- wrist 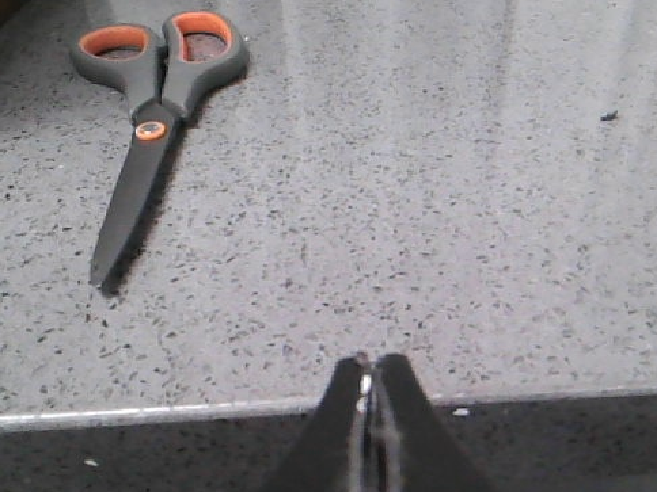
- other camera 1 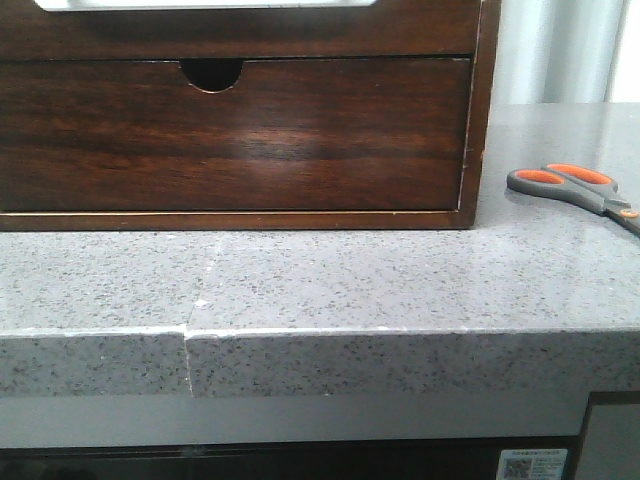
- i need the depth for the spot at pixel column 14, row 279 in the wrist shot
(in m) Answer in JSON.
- {"result_m": 0.205}
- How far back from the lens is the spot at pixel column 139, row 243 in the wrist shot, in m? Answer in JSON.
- {"result_m": 0.217}
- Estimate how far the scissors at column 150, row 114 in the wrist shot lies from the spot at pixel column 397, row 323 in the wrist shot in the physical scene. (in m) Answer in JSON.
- {"result_m": 0.142}
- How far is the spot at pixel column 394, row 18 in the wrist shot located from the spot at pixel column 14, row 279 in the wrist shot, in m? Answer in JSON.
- {"result_m": 0.244}
